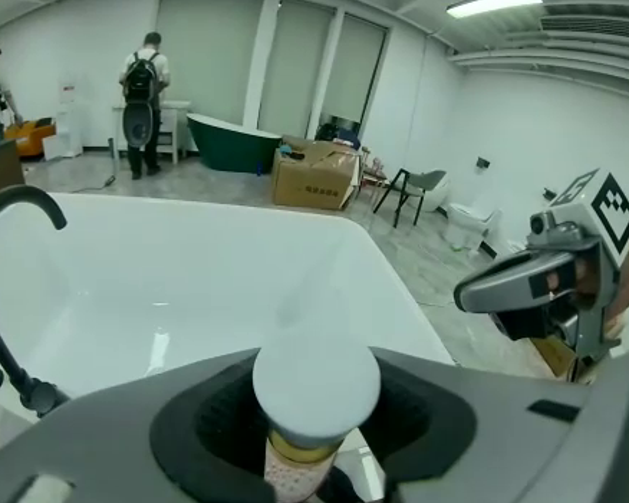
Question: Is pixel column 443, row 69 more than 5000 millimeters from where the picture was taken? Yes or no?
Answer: no

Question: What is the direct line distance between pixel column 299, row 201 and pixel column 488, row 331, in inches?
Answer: 80.7 inches

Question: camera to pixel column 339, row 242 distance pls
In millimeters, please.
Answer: 895 millimeters

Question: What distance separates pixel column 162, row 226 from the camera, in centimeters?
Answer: 69.9 centimeters

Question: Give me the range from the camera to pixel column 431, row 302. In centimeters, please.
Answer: 151.1 centimeters

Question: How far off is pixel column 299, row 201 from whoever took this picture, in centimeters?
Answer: 221.6 centimeters

